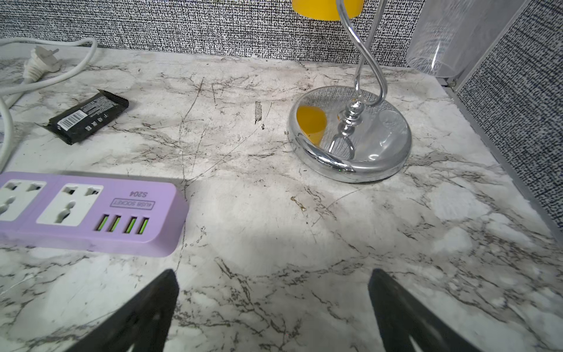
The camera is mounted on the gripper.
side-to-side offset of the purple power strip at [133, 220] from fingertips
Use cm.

10.8 cm left

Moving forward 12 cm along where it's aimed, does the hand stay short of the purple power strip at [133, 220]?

no

